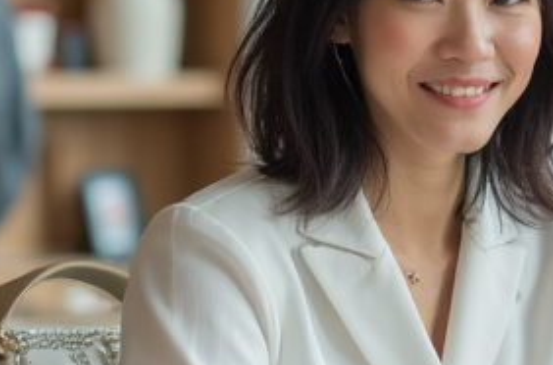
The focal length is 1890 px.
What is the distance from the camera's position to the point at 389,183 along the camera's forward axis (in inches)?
70.1

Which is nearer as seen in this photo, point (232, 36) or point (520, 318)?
point (520, 318)

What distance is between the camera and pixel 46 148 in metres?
5.17

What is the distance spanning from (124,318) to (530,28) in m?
0.47

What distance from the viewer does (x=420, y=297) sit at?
1.77 meters

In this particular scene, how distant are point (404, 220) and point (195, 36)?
11.7 ft

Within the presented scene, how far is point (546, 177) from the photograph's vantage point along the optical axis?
1868 millimetres

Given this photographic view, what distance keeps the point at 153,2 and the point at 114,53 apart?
168mm

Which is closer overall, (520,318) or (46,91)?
(520,318)

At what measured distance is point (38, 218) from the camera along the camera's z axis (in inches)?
204

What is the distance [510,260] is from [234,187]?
0.95 ft

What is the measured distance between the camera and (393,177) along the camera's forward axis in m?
1.79

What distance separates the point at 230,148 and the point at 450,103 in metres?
3.38

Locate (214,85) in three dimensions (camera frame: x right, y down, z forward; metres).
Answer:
(-0.16, -0.26, 5.05)

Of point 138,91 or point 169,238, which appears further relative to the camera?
point 138,91

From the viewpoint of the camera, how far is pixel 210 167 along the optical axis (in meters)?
5.24

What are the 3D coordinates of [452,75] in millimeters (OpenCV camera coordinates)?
(157, -96, 1692)

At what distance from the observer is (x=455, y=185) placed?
1.82 metres

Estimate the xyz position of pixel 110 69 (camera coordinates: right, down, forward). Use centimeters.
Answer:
(-43, -30, 503)

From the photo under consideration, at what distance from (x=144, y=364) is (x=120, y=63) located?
11.5 feet

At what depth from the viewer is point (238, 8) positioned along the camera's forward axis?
16.6 feet
